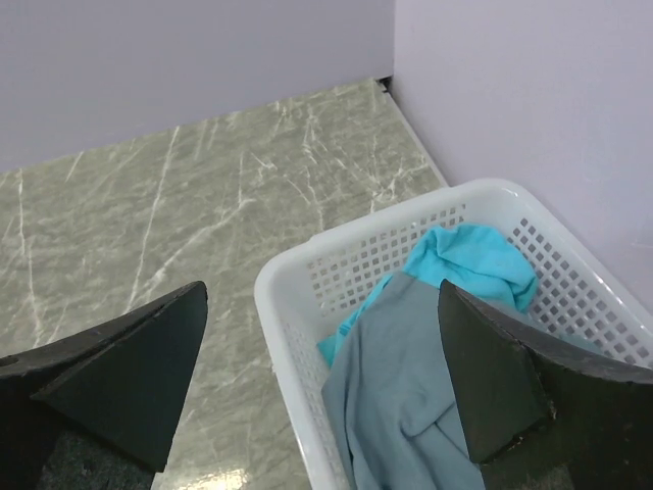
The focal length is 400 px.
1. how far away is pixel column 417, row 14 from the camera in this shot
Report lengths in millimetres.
Looks like 523 millimetres.
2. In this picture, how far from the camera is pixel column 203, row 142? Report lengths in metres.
Close to 0.601 metres.
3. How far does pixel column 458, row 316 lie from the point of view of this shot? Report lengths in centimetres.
12.3 centimetres or so.
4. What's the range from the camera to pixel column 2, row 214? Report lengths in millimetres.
Its depth is about 550 millimetres.
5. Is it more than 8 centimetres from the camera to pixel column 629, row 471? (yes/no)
no
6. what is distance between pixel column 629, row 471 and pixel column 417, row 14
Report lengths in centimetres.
I get 57.7 centimetres.
